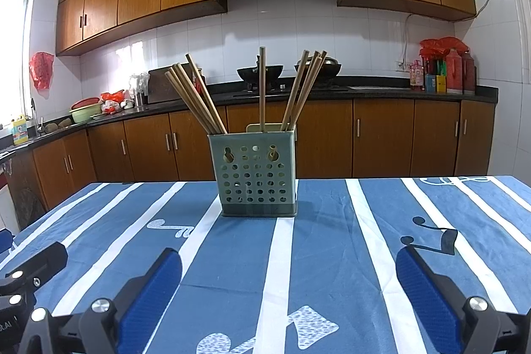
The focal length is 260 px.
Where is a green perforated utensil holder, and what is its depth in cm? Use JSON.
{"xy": [254, 165], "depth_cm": 39.3}
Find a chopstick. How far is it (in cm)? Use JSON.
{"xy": [294, 94], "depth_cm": 33.2}
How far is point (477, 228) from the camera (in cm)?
34.0
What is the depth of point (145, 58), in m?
1.834
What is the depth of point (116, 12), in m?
1.348
